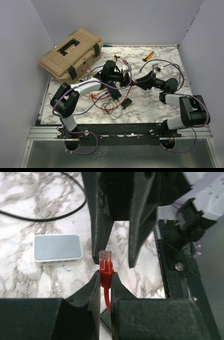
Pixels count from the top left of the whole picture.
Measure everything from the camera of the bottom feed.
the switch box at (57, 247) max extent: 10.3 centimetres
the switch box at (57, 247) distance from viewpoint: 30.9 centimetres
